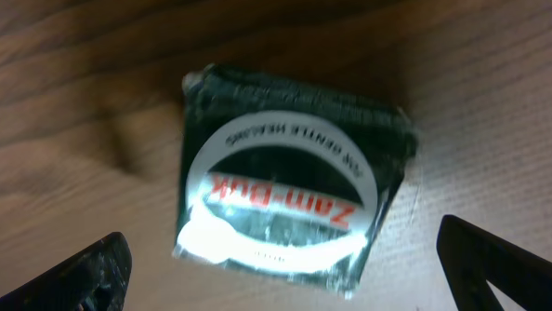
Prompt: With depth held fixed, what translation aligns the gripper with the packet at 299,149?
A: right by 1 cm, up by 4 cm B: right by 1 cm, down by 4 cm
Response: A

